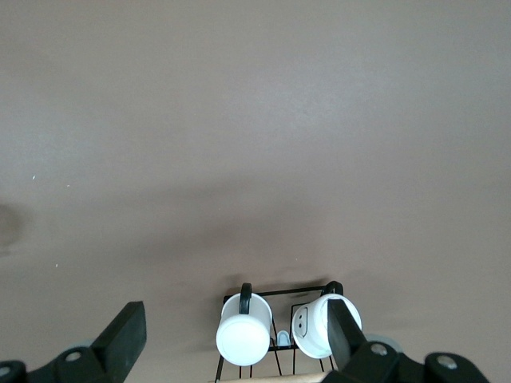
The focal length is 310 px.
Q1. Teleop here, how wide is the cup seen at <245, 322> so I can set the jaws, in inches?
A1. About 3.3 inches, judging by the image.

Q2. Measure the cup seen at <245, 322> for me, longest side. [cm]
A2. It comes to about 12.9 centimeters.

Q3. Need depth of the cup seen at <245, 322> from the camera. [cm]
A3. The depth is 48.8 centimeters.

